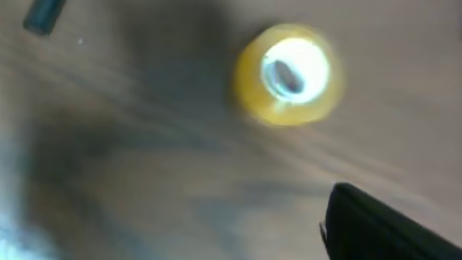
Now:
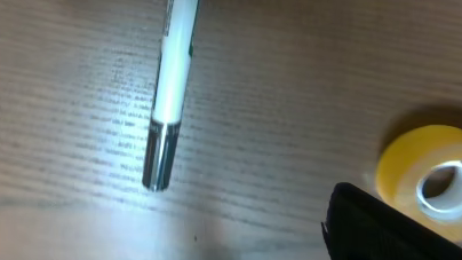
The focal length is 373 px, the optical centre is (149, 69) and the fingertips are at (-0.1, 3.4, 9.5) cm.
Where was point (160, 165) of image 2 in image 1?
[48, 11]
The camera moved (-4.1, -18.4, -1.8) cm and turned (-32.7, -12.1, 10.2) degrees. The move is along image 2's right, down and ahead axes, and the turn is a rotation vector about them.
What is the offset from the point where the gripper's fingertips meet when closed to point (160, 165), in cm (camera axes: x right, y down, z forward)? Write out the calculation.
In image 1: (48, 11)
Lens distortion: small
With the camera's turn undone = (48, 11) rotated by (32.7, 12.1, -10.2) degrees = (81, -232)
Disparity in y = -232 - 165 = -397 px
Pixels from centre = -232 - 69 = -301 px
Depth = (focal length · move down - pixels from centre · move ahead) / disparity = (373 · (-18.4) - (-301) · (-1.8)) / (-397) = (-6863.2 - 541.8) / (-397) = -7405 / (-397) = 18.7 cm
Right of the camera = (x - centre x) · depth / focal length = (160 - 149) · 18.7 / 373 = 0.6 cm
Down from the camera = (y - centre y) · depth / focal length = (165 - 69) · 18.7 / 373 = 4.8 cm
Offset = (right, down, depth) - fingertips = (0.6, 4.8, 18.7) - (-0.1, 3.4, 9.5) = (0.7, 1.4, 9.2) cm
Between the fingers? no
